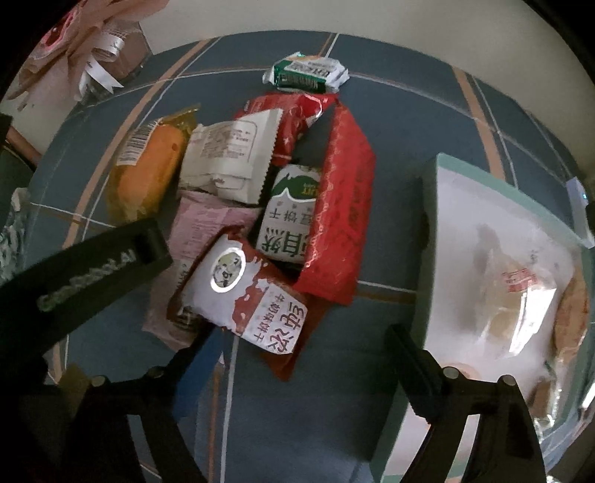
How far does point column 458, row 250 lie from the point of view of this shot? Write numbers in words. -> one hundred thirty-five millimetres
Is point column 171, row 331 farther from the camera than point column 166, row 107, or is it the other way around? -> point column 166, row 107
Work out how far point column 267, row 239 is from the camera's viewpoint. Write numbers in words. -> one hundred nineteen millimetres
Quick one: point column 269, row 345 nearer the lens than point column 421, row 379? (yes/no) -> no
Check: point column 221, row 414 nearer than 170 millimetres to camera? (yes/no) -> yes
